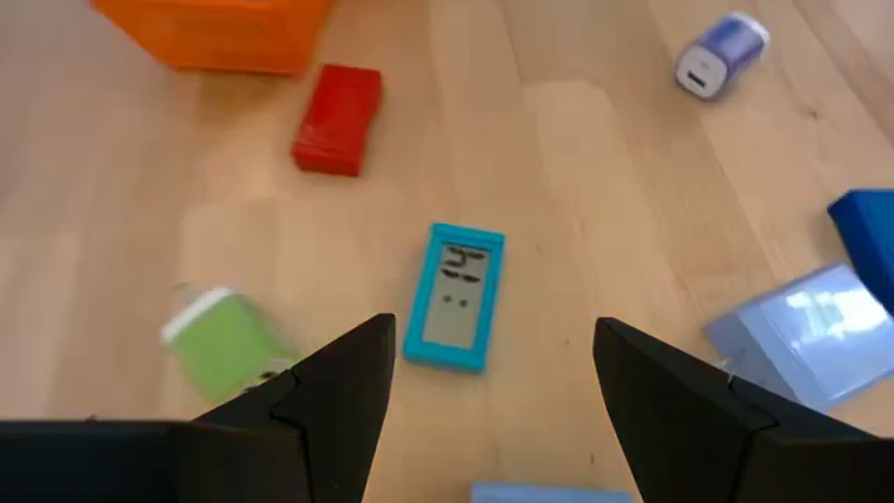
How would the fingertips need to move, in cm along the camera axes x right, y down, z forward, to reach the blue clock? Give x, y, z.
(-1.1, 1.2, 8.3)
